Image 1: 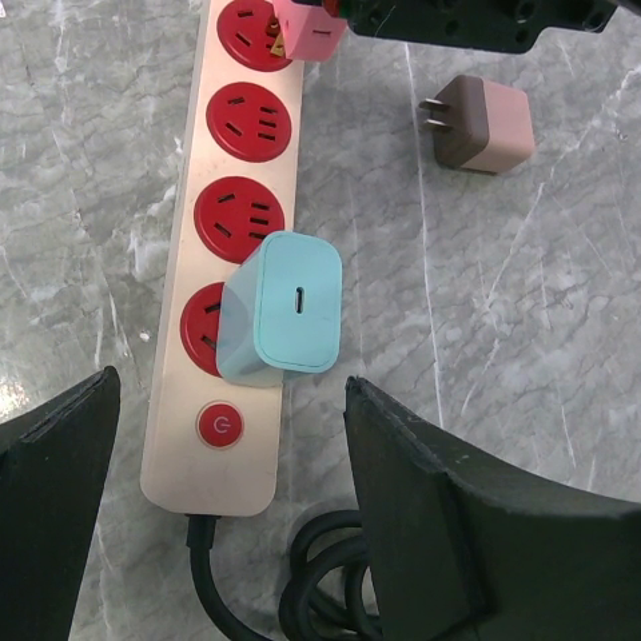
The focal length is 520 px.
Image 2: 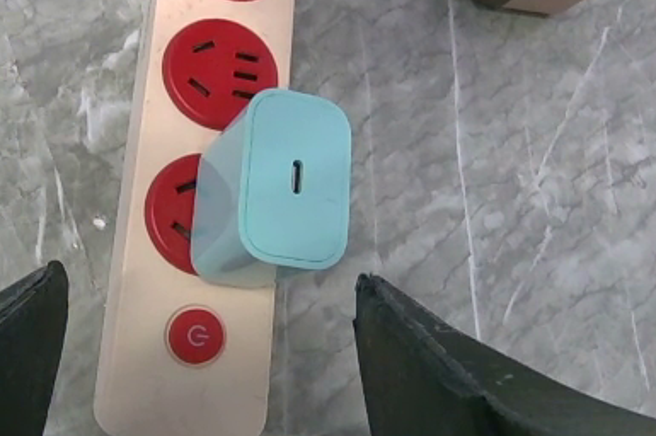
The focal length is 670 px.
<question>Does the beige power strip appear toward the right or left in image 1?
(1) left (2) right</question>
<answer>(1) left</answer>
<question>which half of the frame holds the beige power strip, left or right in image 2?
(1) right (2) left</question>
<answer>(2) left</answer>
